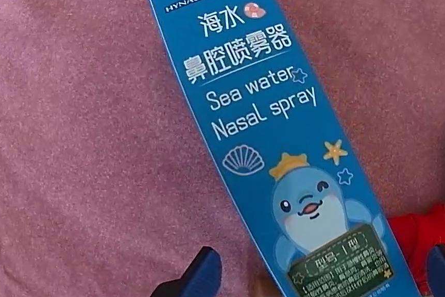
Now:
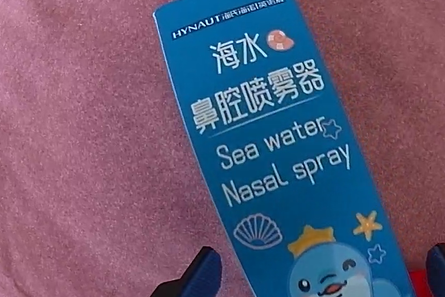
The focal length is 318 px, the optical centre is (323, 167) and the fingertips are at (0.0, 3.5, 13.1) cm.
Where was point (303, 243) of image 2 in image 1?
[282, 168]
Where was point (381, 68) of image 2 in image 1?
[337, 40]
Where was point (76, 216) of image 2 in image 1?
[66, 190]
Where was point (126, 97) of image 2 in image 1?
[114, 75]
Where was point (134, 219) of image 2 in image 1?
[123, 187]
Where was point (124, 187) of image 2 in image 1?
[114, 157]
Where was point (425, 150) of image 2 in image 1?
[381, 109]
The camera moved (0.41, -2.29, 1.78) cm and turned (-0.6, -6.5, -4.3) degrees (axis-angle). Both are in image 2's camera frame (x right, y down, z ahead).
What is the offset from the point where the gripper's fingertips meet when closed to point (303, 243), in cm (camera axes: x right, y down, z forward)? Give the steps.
Match in image 1: (282, 168)
Lens distortion: small
Without the rotation = (282, 168) rotated by (0.6, 6.5, 4.3) degrees = (318, 163)
Shift in y = 163 − 243 = -80 px
Pixels from centre = 163 − 167 = -4 px
Depth = (focal length × move down − pixels from centre × move ahead) ÷ shift = (318 × (-2.29) − (-4) × 1.78) ÷ (-80) = (-728.22 − (-7.12)) ÷ (-80) = -721.1 ÷ (-80) = 9.0 cm
Right of the camera = (x − centre x) × depth ÷ focal length = (303 − 323) × 9.0 ÷ 318 = -0.6 cm
Down from the camera = (y − centre y) × depth ÷ focal length = (243 − 167) × 9.0 ÷ 318 = 2.2 cm
From the fingertips = (right, down, depth) − fingertips = (-0.6, 2.2, 9.0) − (0.0, 3.5, 13.1) = (-0.6, -1.3, -4.1) cm
Between the fingers? no
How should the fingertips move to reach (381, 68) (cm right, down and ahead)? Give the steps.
Match in image 1: (337, 40)
Lens distortion: too large to triangulate
Depth by eye ≈ 14.4 cm
Right of the camera ≈ 2.7 cm
Down from the camera ≈ -4.7 cm
From the fingertips = (right, down, depth) − fingertips = (2.7, -4.7, 14.4) − (0.0, 3.5, 13.1) = (2.7, -8.2, 1.3) cm
Between the fingers? no
